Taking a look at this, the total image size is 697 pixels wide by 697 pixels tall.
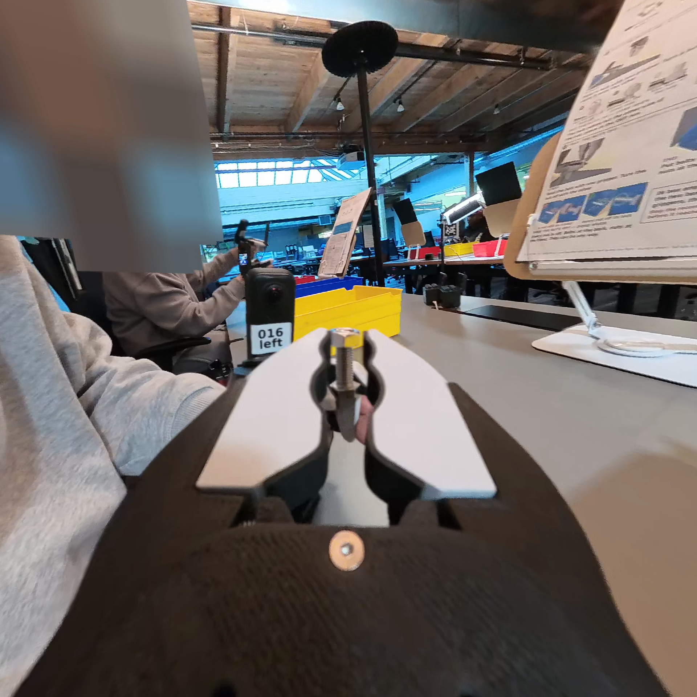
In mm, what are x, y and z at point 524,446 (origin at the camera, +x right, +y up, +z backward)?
(173, -96, -288)

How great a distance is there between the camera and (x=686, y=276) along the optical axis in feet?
1.033

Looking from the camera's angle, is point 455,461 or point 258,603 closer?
point 258,603

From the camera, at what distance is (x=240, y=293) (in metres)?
1.020

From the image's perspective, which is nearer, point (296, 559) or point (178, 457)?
point (296, 559)

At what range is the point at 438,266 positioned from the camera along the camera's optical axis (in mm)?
2697

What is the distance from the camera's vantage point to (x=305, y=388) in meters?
0.092

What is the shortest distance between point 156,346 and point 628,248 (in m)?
1.075

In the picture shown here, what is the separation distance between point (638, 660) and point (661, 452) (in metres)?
0.318

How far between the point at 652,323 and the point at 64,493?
83.8 cm

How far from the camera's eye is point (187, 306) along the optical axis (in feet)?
2.861

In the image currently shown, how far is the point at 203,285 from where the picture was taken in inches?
45.24

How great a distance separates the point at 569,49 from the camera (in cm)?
291.4

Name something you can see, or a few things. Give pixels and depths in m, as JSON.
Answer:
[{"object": "threaded shaft", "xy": [342, 362], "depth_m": 0.157}, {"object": "document stand", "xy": [623, 350], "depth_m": 0.426}, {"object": "nut", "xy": [341, 384], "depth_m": 0.163}]

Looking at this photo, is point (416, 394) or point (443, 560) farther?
point (416, 394)

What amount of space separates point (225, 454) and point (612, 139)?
0.589 metres

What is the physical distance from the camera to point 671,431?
0.278m

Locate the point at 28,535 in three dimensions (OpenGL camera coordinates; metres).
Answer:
(-0.209, -0.122, -0.191)
